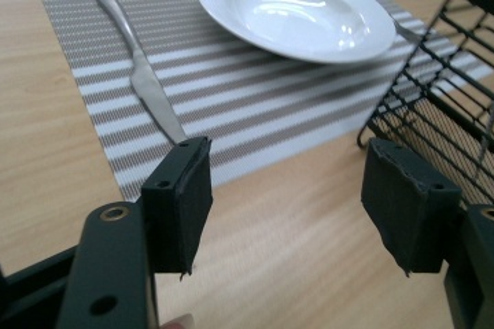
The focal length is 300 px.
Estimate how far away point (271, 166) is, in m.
0.215
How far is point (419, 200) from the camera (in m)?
0.074
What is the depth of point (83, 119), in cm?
20.9
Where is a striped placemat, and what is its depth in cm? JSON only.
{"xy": [269, 103], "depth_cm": 25.6}
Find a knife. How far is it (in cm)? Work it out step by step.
Position in the image: (146, 85)
Opposite edges: (130, 75), (150, 66)
Apparent size = √((150 − 130)² + (75 − 66)²) = 22 px
Actual size ≈ 1.9 cm
Depth = focal length × actual size ÷ apparent size = 300 × 1.9 ÷ 22 = 25.9 cm
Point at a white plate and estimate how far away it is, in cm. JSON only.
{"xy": [320, 30], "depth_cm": 33.7}
